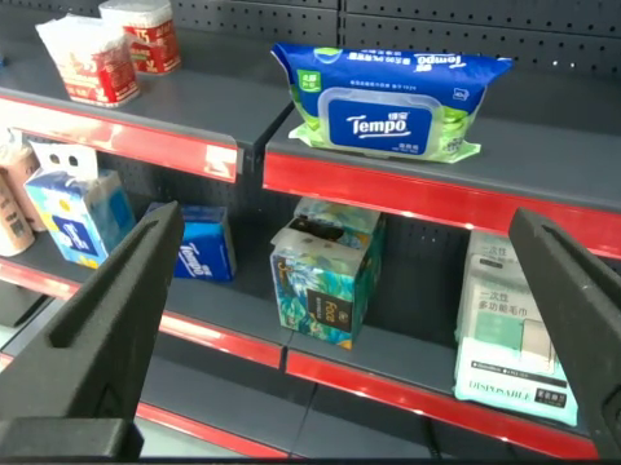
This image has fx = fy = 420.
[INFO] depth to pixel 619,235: 0.36 m
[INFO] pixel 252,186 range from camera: 0.85 m
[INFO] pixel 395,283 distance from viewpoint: 0.78 m
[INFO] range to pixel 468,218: 0.39 m
